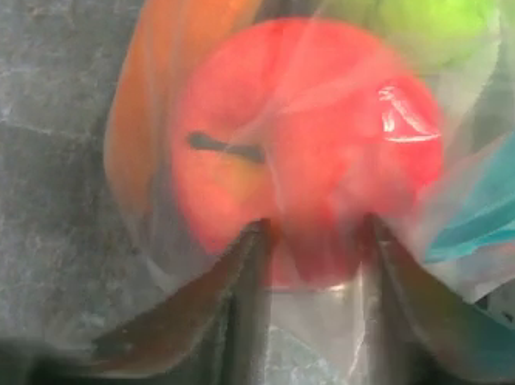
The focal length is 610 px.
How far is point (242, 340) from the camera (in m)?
0.097
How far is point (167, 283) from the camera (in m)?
0.275
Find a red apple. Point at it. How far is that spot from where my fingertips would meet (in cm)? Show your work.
Where the fingertips would meet: at (316, 234), depth ~ 14.9 cm
Red apple: at (308, 129), depth ~ 14.9 cm
Ahead = object depth - fingertip depth = 14.9 - 14.9 = 0.0 cm
Right of the fingertips ~ -0.2 cm
Down from the fingertips ~ -2.6 cm
Total distance = sqrt(ahead**2 + right**2 + down**2) = sqrt(0.0**2 + (-0.2)**2 + (-2.6)**2) = 2.6 cm
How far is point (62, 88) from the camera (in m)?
0.293
